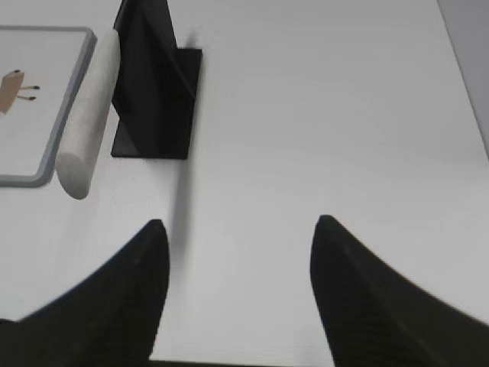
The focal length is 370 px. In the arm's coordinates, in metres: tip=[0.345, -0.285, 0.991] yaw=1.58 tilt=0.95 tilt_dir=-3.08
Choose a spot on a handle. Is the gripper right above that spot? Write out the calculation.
Handle: pixel (89, 122)
Spot straight below the gripper: (255, 331)
Gap right in the image ≈ -0.096 m
Gap up in the image ≈ 0.103 m
Image right, in the arm's axes = (cos(yaw), sin(yaw)) = (cos(1.58), sin(1.58)) = (-0.009, 1.000)
Image up, in the arm's axes = (-sin(yaw), cos(yaw)) = (-1.000, -0.009)
Move = gap right * image right + gap up * image up = -0.096 * (-0.009, 1.000) + 0.103 * (-1.000, -0.009) = (-0.102, -0.097) m
New position = tip + move = (0.345, -0.285) + (-0.102, -0.097) = (0.243, -0.382) m
Distance to move = sqrt((-0.102)^2 + (-0.097)^2) = 0.141 m
Lined up (within 0.02 m)? 0.141 >= 0.02, so no
